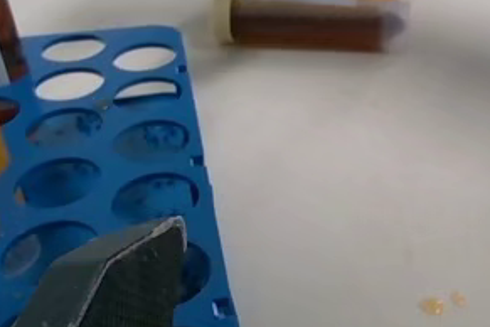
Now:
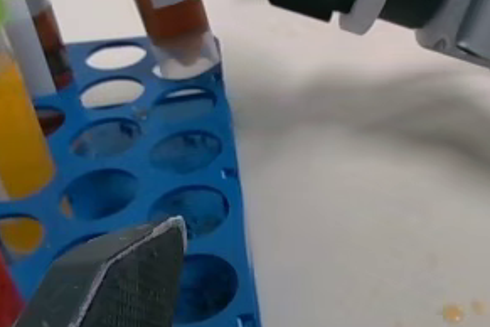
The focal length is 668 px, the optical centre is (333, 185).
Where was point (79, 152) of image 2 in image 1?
[36, 142]
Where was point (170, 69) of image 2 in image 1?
[132, 61]
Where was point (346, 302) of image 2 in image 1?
[321, 297]
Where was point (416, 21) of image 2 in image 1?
moved
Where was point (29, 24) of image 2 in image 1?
out of view
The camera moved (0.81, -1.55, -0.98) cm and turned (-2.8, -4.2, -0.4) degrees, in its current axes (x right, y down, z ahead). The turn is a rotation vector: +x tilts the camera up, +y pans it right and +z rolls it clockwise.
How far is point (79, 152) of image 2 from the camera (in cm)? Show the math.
Same point in image 1: (36, 142)
Lens distortion: small
Without the rotation = (36, 142) rotated by (2.8, 4.2, 0.4) degrees = (92, 109)
Shift in y = 109 − 152 = -43 px
Pixels from centre = 109 − 185 = -76 px
Depth = (focal length × move down − pixels from centre × move ahead) / shift = (668 × (-1.55) − (-76) × (-0.98)) / (-43) = (-1035.4 − 74.48) / (-43) = -1109.88 / (-43) = 25.8 cm
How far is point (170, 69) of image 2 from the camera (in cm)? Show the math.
Same point in image 1: (132, 61)
Lens distortion: small
Without the rotation = (132, 61) rotated by (2.8, 4.2, 0.4) degrees = (184, 28)
Shift in y = 28 − 69 = -41 px
Pixels from centre = 28 − 185 = -157 px
Depth = (focal length × move down − pixels from centre × move ahead) / shift = (668 × (-1.55) − (-157) × (-0.98)) / (-41) = (-1035.4 − 153.86) / (-41) = -1189.26 / (-41) = 29.0 cm
